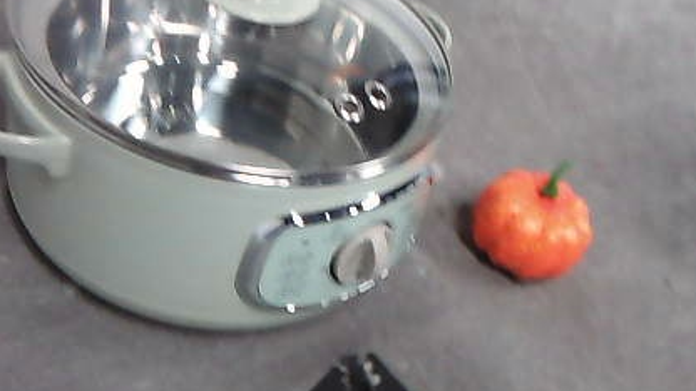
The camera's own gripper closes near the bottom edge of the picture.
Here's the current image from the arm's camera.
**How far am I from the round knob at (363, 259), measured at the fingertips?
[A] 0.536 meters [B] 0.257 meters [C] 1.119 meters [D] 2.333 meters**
[B]

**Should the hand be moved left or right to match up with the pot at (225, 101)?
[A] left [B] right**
[A]

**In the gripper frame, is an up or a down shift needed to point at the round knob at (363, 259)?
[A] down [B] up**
[A]

